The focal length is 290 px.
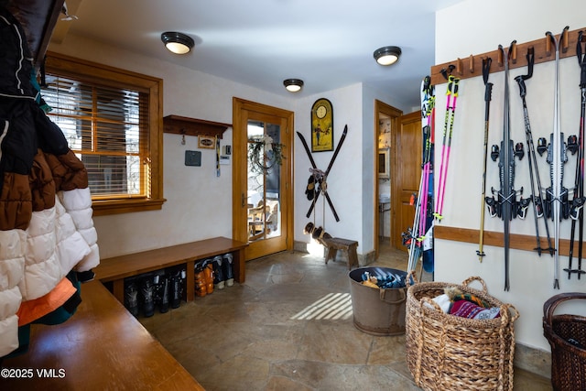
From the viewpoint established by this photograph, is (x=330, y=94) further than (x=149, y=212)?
Yes

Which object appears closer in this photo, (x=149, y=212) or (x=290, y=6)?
(x=290, y=6)

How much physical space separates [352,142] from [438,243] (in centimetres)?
209

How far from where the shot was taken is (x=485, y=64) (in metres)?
1.84

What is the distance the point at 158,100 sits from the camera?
301 centimetres

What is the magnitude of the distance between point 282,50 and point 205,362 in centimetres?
269

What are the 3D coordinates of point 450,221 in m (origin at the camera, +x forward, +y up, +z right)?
(2.05, -0.18, 1.11)

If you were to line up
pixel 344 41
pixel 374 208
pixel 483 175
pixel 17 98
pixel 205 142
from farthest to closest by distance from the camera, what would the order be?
pixel 374 208 → pixel 205 142 → pixel 344 41 → pixel 483 175 → pixel 17 98

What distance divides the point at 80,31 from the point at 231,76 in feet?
4.90

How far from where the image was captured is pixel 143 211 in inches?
116

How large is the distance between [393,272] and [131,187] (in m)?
2.60

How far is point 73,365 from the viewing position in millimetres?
1146

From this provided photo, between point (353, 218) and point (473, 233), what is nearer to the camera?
point (473, 233)

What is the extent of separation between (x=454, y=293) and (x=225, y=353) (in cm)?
153

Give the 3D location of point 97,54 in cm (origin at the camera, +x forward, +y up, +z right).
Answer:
(262, 126, -175)

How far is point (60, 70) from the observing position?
242 centimetres

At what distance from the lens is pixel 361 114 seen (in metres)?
3.79

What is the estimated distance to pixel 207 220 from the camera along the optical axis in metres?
3.48

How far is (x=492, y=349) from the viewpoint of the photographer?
1.47 meters

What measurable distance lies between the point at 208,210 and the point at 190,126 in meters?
0.97

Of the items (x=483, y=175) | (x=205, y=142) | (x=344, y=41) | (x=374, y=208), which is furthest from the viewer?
(x=374, y=208)

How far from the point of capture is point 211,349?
2.04 metres

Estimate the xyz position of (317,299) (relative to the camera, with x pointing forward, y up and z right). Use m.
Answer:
(2.84, -1.01, 0.24)
